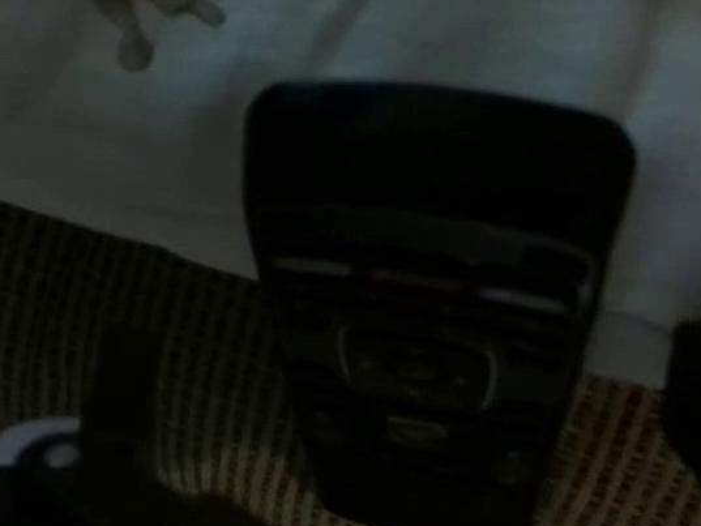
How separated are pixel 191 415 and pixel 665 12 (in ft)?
0.508

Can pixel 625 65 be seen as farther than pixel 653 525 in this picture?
No

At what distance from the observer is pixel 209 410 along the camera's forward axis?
25.0cm

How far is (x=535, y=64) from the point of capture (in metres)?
0.154

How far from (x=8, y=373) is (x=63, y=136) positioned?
0.430ft

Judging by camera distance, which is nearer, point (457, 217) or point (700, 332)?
point (457, 217)

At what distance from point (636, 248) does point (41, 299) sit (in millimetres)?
157

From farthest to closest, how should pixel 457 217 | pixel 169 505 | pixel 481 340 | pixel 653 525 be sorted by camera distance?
pixel 653 525 → pixel 481 340 → pixel 457 217 → pixel 169 505

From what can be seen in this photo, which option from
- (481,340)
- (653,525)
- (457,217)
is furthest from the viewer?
(653,525)

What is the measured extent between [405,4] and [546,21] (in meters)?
0.022

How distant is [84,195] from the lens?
15.9 cm

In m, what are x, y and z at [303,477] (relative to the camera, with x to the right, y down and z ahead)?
(-0.013, 0.058, 0.259)

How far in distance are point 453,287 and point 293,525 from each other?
150 mm

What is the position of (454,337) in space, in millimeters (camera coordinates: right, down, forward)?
(16, 12, 158)

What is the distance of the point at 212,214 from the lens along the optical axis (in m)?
0.158

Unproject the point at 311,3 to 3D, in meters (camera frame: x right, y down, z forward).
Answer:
(-0.006, -0.042, 0.153)

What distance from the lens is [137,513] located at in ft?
0.321

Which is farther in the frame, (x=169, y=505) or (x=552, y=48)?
(x=552, y=48)

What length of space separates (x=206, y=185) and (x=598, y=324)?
6.7 centimetres

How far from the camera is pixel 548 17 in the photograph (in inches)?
6.09

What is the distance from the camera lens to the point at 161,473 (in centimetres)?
27.8

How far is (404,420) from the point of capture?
18.6 centimetres

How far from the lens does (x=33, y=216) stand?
23.9 cm
